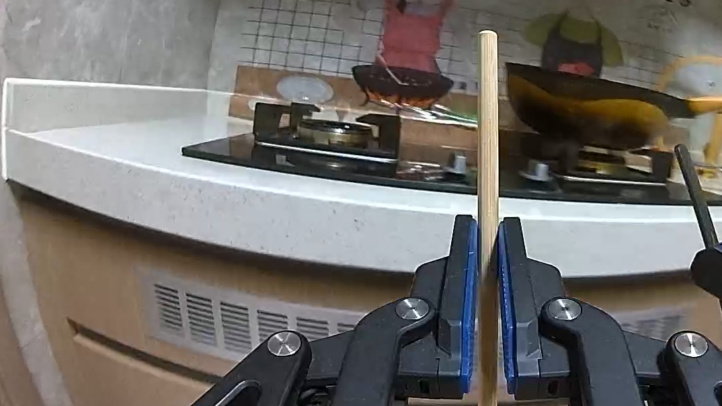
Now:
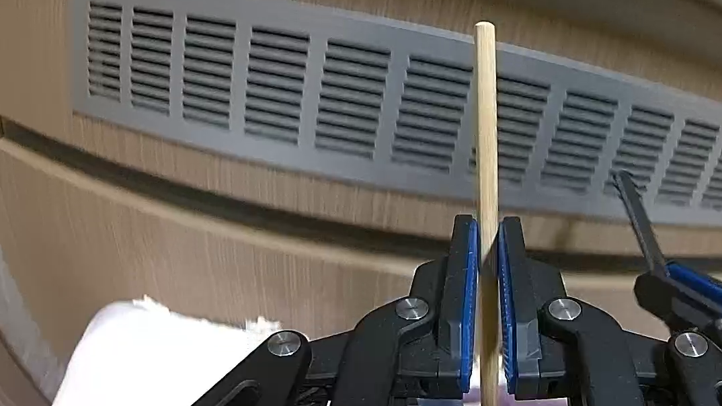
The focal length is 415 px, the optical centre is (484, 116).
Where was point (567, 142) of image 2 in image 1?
hidden
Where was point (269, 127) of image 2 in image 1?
hidden
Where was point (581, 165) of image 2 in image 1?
hidden
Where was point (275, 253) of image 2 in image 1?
out of view
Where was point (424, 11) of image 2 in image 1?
[340, 303]
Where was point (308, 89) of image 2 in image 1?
hidden
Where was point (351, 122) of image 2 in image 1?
hidden
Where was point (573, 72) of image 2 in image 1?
hidden
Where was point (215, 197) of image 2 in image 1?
hidden
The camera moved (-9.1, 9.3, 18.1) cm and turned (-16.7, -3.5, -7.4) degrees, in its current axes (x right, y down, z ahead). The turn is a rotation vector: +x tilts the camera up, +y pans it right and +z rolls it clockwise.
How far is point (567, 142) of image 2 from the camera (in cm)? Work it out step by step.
Same point in image 1: hidden, so can't triangulate
Depth by eye ≈ 20.6 cm
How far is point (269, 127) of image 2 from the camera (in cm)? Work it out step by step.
Same point in image 1: hidden, so can't triangulate
Depth by eye ≈ 18.2 cm
